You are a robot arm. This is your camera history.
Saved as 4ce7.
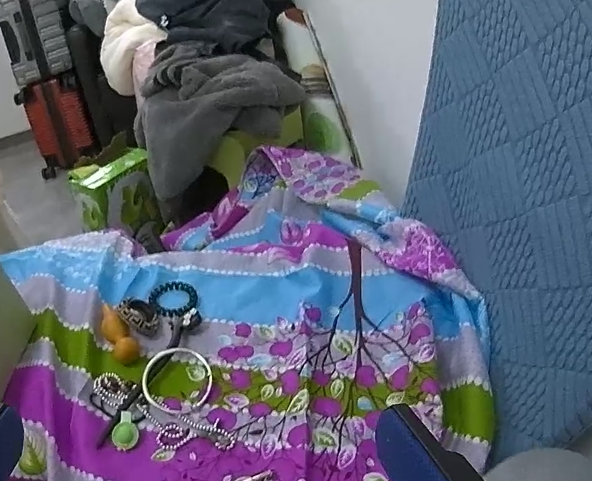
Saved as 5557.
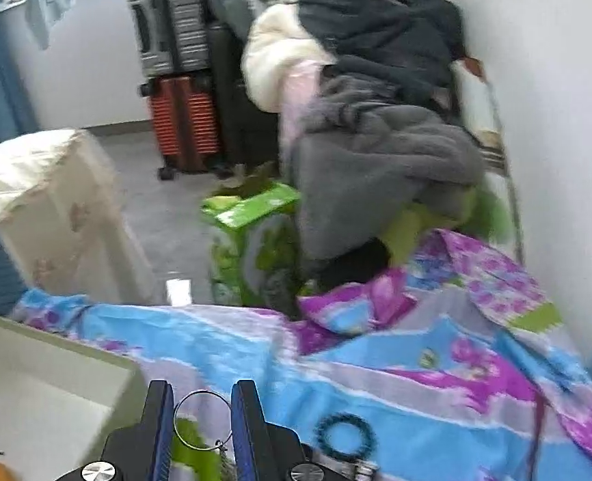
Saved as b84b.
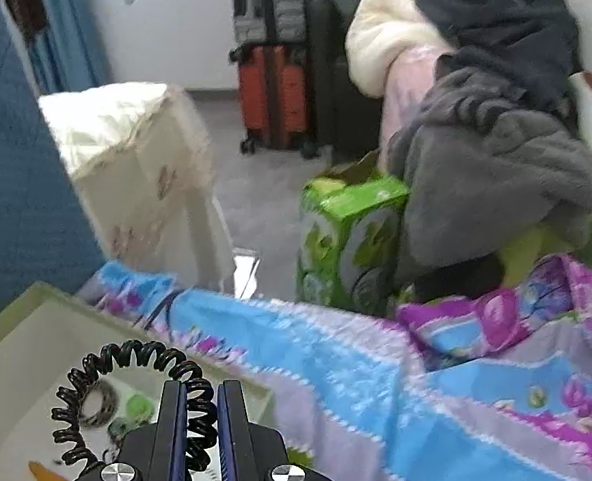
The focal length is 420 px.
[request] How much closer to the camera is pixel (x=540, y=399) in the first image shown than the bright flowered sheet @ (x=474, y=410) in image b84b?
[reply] 6.5cm
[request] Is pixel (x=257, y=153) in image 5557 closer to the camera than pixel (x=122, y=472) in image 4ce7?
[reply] no
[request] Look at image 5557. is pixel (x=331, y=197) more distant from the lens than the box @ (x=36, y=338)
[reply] yes
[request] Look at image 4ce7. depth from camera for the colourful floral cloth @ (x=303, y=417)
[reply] about 33.6cm
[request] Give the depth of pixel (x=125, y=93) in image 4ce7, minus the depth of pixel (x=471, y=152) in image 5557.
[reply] 62.9cm
